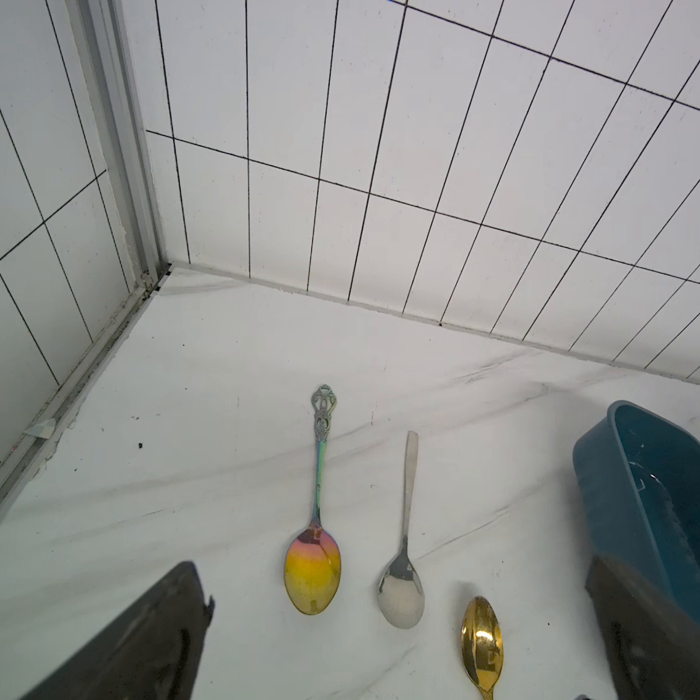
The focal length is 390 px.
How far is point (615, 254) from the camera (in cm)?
47.5
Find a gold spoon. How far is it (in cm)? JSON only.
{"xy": [483, 652], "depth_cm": 28.5}
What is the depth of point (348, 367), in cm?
44.5
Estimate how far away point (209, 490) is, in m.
0.323
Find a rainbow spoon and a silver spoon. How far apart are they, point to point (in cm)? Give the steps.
Rainbow spoon: pixel (312, 570), depth ≈ 27.9 cm
Silver spoon: pixel (401, 589), depth ≈ 30.3 cm
Gap in the image plane ≈ 6.9 cm
Depth gap = 30.3 - 27.9 = 2.4 cm
Straight-line distance = √(gap in the image plane² + depth gap²) = √(6.9² + 2.4²) = 7.3 cm
